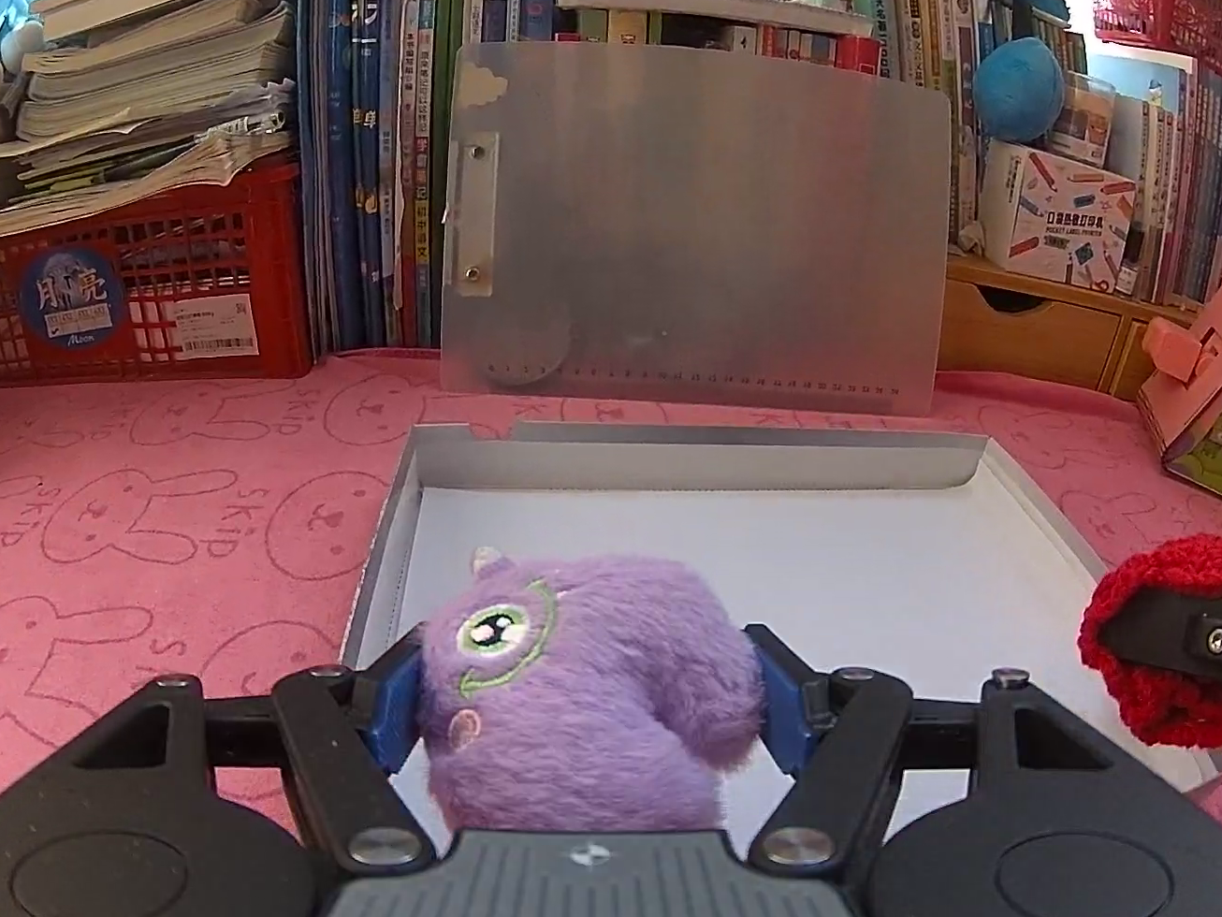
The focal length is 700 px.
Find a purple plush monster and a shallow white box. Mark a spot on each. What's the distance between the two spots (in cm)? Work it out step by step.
Purple plush monster: at (584, 683), depth ≈ 11.3 cm
Shallow white box: at (792, 471), depth ≈ 33.2 cm
Gap in the image plane ≈ 10.5 cm
Depth gap = 33.2 - 11.3 = 21.9 cm
Straight-line distance = sqrt(gap in the image plane^2 + depth gap^2) = sqrt(10.5^2 + 21.9^2) = 24.3 cm
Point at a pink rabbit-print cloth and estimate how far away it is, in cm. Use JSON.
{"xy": [125, 524], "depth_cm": 28.6}
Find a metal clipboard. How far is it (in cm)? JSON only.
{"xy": [688, 225], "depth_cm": 39.9}
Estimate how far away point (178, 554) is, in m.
0.27
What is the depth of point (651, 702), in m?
0.12
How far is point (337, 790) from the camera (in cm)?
6.9
